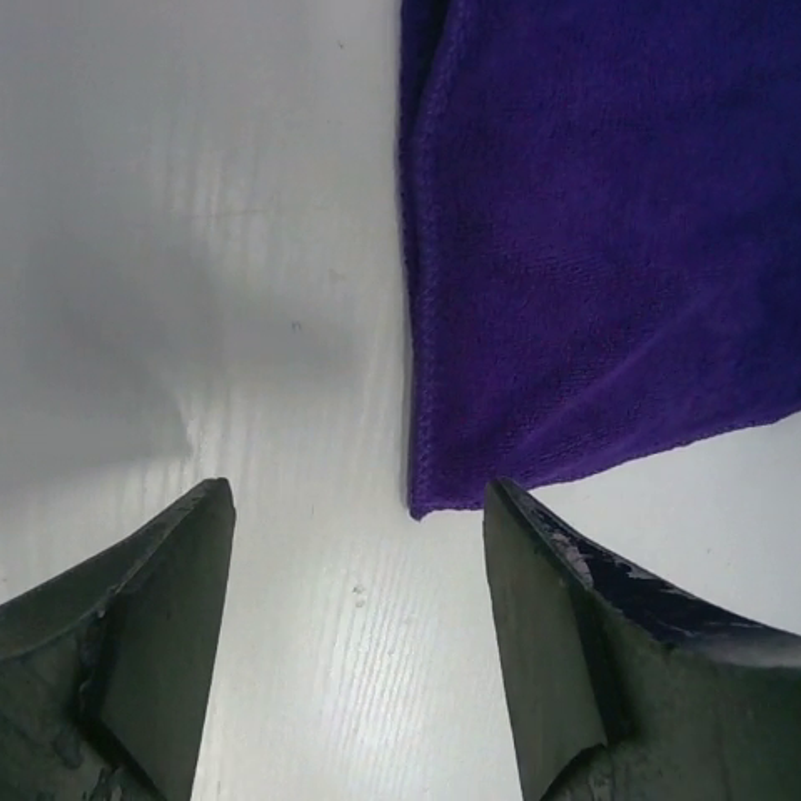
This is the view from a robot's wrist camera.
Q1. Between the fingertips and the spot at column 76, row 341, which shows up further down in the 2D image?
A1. the fingertips

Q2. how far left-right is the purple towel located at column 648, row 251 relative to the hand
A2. right: 8.0 centimetres

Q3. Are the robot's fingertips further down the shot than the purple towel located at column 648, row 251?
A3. yes

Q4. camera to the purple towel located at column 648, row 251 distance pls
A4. 19.8 centimetres

